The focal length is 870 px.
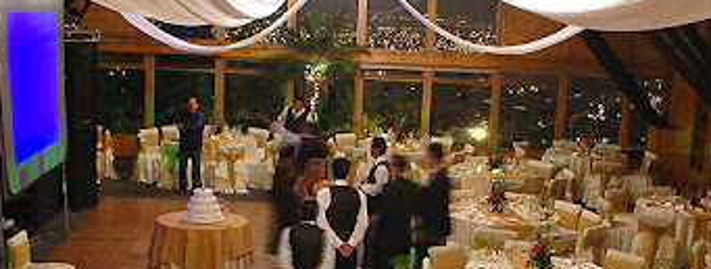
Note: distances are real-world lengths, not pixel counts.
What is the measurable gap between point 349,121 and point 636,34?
5.03m

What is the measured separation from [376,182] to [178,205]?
443 centimetres

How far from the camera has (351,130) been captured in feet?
47.5

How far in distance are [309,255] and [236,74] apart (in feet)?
28.6

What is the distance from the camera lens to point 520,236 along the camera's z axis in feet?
27.6

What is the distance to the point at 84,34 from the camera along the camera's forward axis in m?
10.6

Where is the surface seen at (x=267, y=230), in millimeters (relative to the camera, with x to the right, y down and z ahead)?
(-1032, 1131, 10446)

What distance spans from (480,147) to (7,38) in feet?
32.1

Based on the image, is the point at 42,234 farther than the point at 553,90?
No

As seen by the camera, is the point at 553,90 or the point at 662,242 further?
the point at 553,90

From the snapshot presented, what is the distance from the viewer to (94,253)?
9404mm

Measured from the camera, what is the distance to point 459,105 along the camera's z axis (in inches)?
592

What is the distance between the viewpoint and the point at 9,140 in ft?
19.3

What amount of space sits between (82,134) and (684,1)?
9410 mm

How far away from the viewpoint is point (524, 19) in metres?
14.5

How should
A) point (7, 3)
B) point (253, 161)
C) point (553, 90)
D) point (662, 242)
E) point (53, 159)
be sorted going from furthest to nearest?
point (553, 90), point (253, 161), point (662, 242), point (53, 159), point (7, 3)

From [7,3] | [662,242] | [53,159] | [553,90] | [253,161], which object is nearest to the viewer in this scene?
[7,3]

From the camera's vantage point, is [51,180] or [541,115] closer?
[51,180]

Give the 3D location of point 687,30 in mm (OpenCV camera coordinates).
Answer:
(3611, -1134, 9348)

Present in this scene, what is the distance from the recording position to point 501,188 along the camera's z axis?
9.09m

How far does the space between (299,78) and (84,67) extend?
3948 millimetres

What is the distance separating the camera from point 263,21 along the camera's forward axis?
14.5 m

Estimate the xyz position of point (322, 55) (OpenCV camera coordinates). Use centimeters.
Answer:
(-53, -127, 1395)
